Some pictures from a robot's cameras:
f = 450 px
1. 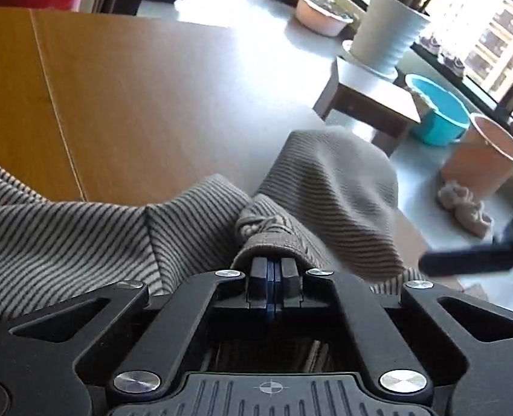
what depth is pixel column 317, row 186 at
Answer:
33.5 cm
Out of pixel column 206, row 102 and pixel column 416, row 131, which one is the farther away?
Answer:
pixel column 416, row 131
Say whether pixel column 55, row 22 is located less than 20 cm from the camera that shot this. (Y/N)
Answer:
N
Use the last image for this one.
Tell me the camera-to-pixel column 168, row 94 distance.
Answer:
38.4 cm
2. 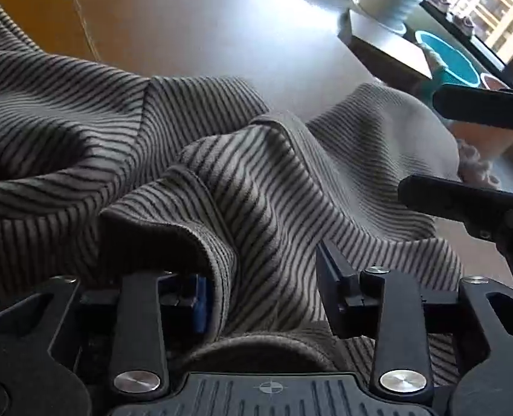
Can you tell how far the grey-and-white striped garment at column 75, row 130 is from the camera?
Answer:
15.7 cm
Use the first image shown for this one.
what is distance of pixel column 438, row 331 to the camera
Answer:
7.6 cm
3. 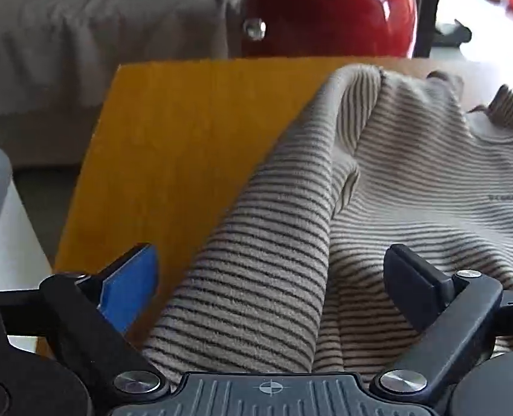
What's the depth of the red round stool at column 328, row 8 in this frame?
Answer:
50.5 cm
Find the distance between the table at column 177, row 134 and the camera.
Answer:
31.7 cm
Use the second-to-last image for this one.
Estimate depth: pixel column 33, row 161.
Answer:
15.3 cm
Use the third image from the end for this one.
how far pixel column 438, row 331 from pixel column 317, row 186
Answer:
26.2 cm
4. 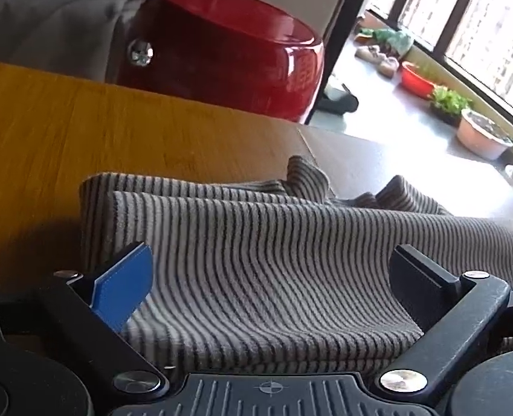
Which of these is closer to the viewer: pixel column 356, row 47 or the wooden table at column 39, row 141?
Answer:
the wooden table at column 39, row 141
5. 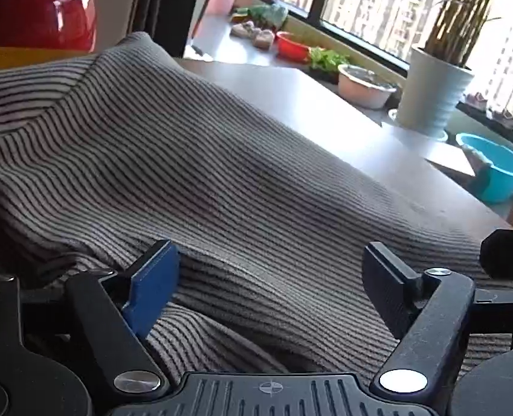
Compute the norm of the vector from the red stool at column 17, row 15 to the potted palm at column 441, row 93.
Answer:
180.4 cm
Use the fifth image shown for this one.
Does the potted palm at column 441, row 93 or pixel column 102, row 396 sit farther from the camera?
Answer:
the potted palm at column 441, row 93
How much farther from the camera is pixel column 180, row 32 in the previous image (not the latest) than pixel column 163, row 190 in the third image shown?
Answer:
18.3 cm
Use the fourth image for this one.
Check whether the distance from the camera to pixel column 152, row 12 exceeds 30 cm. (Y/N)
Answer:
Y
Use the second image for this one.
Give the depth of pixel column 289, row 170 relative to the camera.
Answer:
18.8 cm
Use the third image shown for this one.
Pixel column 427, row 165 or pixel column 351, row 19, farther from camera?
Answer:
pixel column 351, row 19
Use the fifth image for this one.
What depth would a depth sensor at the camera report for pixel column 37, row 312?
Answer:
8.9 cm
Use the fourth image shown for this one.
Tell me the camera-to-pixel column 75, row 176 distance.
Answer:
23.5 cm
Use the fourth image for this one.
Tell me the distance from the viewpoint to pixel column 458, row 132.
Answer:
228.7 cm
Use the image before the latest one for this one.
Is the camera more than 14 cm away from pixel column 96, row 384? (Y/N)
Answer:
N
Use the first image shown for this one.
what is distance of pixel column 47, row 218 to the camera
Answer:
20.7 cm
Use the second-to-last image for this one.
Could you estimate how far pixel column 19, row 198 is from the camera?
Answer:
20.7 cm
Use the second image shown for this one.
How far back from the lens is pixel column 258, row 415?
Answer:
6.0 cm
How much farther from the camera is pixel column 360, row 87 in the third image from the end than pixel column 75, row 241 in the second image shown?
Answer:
10.1 cm
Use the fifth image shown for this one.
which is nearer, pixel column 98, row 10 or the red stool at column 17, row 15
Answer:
the red stool at column 17, row 15
